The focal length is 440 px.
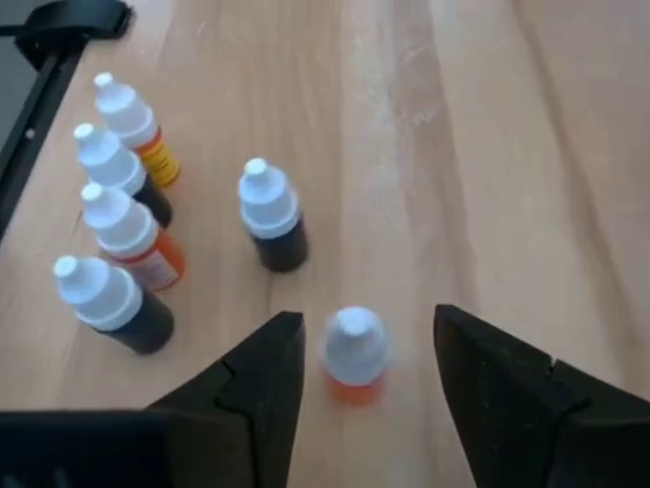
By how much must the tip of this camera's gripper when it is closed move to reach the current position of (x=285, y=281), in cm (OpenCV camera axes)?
(-2.6, -0.6, 4.9)

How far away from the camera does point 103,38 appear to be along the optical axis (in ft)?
0.78

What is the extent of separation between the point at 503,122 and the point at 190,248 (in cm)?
13.8

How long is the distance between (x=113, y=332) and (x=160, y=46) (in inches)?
6.55

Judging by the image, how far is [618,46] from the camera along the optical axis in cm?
20.1

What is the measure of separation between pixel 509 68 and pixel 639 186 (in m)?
0.08

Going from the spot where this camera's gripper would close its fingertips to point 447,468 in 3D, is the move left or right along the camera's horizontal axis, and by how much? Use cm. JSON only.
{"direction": "right", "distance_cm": 2.4}

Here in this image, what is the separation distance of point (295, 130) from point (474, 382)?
14.0 cm

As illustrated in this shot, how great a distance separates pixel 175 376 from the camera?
5.68 inches

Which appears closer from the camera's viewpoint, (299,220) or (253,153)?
(299,220)

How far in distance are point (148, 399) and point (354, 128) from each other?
0.13 meters

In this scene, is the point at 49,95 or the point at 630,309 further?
the point at 49,95

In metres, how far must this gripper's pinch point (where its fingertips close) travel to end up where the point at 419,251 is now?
0.06

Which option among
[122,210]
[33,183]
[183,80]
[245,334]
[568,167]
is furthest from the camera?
[183,80]

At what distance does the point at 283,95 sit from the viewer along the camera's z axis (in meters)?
0.20

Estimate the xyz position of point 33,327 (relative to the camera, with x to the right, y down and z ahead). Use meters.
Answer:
(-0.105, 0.030, 0.157)

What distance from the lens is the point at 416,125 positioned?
0.619 feet

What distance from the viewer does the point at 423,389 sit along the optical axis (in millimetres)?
135

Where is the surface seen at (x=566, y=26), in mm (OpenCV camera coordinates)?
(117, -105, 211)

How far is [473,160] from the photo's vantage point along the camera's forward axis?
0.18 metres

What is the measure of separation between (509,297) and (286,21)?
18.0cm

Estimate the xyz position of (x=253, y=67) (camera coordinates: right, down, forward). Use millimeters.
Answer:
(-35, -87, 216)

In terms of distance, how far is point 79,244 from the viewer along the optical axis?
173mm

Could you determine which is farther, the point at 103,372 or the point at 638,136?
the point at 638,136

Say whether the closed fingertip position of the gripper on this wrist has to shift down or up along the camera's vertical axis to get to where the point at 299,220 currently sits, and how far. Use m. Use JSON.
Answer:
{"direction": "up", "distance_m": 0.027}

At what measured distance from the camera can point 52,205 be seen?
0.605ft

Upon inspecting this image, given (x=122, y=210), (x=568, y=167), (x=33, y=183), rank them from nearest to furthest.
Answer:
(x=122, y=210), (x=568, y=167), (x=33, y=183)
